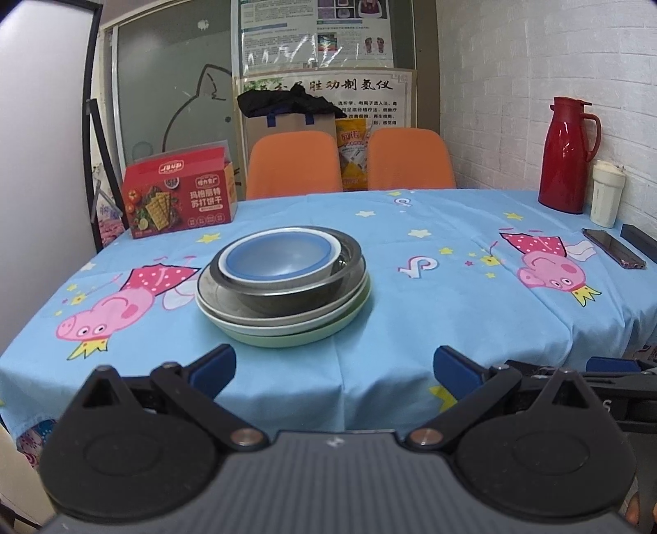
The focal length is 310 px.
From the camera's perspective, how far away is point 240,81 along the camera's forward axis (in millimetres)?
1277

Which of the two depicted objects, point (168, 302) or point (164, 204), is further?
point (164, 204)

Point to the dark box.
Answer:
(640, 242)

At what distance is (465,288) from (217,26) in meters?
1.718

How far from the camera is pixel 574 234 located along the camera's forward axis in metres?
0.457

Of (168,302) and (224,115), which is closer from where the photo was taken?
(168,302)

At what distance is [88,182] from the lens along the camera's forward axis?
0.592 meters

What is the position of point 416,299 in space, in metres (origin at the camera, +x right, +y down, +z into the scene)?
(0.080, 0.027, 0.311)

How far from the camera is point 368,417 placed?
0.217 m

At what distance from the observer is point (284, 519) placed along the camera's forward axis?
38 millimetres

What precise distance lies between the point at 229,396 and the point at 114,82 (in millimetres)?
1968

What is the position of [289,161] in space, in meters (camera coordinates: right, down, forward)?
(-0.181, -0.409, 1.059)

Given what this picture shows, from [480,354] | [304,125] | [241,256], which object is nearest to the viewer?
[480,354]

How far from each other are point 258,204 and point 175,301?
40.1 centimetres

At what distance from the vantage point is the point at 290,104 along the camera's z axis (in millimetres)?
1208

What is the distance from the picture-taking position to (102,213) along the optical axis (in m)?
1.443

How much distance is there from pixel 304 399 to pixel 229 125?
1590 millimetres

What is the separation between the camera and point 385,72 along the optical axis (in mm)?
1308
